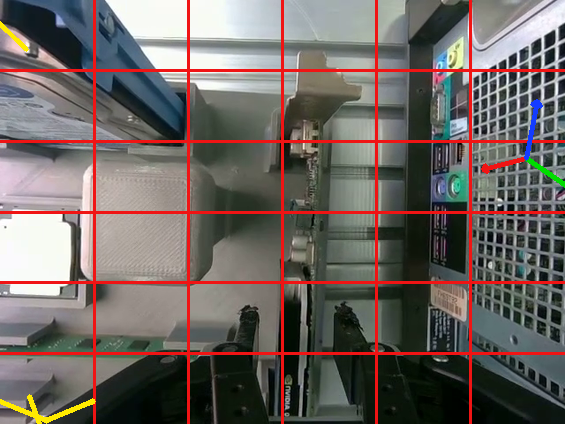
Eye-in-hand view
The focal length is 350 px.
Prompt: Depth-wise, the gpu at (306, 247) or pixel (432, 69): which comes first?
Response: The gpu at (306, 247) is in front.

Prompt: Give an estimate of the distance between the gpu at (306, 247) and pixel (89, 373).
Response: The distance is about 170 mm.

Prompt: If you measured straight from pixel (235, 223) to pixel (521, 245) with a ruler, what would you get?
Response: My estimate is 150 mm.

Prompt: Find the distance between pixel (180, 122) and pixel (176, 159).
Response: Roughly 23 mm in a straight line.

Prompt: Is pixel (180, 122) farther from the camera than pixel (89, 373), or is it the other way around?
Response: Pixel (89, 373) is more distant.

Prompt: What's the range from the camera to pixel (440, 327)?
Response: Pixel (440, 327) sits about 214 mm away.

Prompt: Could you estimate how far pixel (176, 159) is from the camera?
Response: 191 mm, roughly.

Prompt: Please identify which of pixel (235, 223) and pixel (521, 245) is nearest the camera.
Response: It looks like pixel (521, 245) is nearer.

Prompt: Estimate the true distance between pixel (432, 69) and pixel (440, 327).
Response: I get 158 mm.

